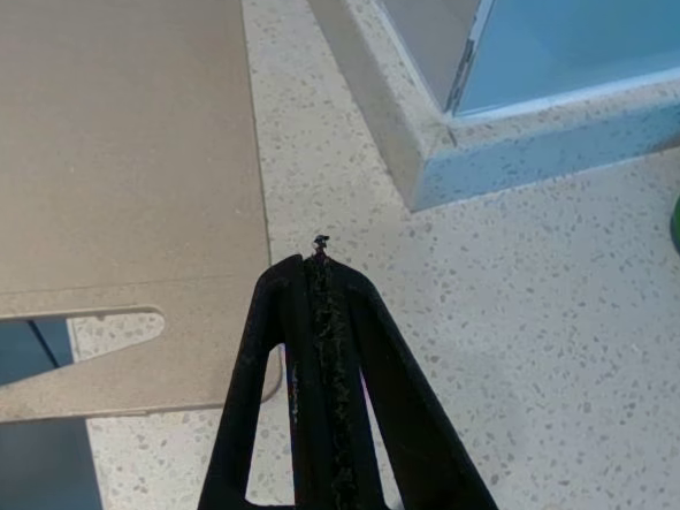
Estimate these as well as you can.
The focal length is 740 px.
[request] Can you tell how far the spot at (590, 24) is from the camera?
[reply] 32.6 cm
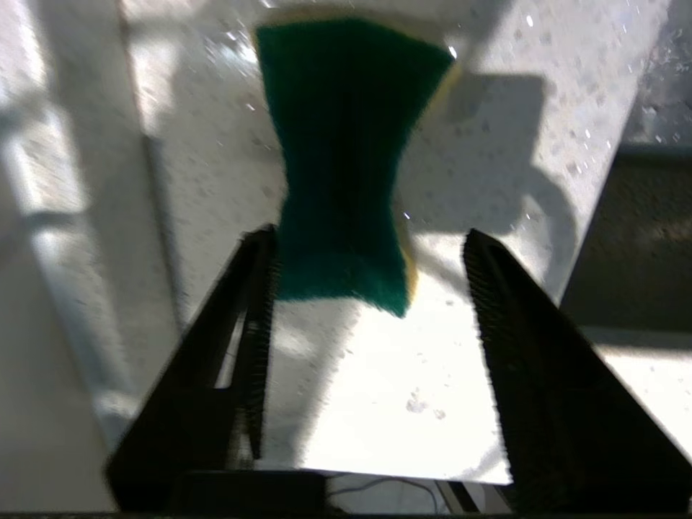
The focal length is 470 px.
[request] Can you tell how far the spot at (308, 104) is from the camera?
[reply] 13.1 cm
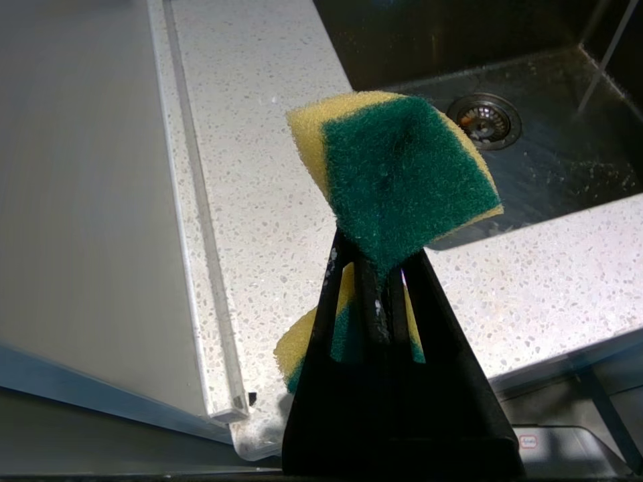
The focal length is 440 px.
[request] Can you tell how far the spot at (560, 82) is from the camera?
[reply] 71.3 cm
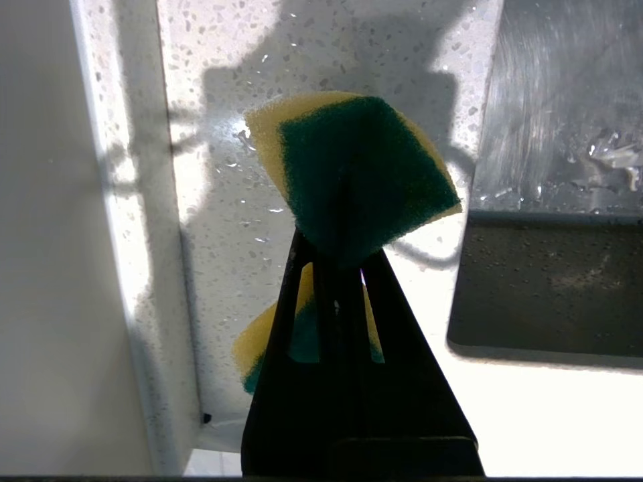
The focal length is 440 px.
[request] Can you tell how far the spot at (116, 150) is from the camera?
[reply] 18.8 cm
